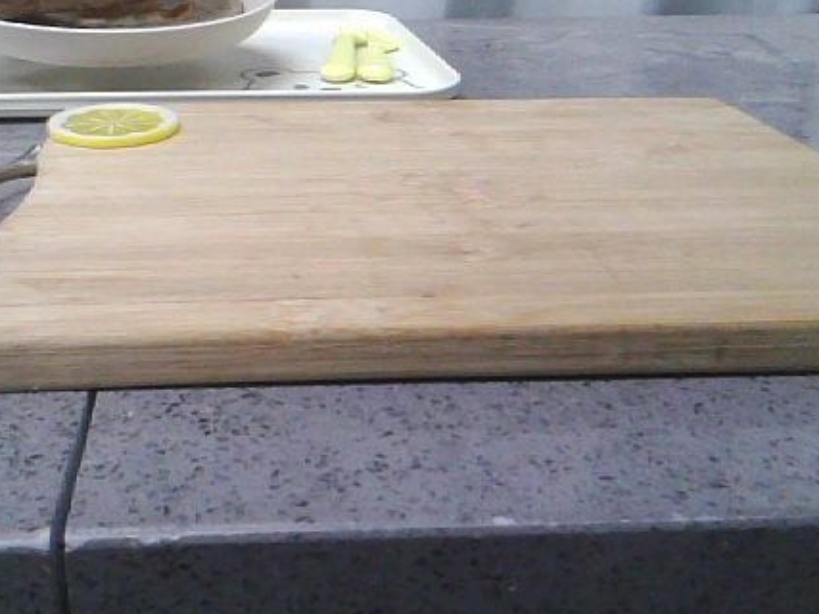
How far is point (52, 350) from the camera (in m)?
0.250
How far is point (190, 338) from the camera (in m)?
0.253
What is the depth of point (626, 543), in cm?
21.2
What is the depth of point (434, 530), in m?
0.209
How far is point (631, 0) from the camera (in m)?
0.814
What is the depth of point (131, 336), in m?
0.251
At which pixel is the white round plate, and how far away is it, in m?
(108, 47), 0.477 m
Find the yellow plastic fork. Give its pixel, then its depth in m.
(338, 68), 0.561 m
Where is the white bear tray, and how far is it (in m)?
(321, 68), 0.563 m
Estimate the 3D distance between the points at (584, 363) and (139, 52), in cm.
30.6
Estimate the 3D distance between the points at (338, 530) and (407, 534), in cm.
1.5
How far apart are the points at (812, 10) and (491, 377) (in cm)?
73.7
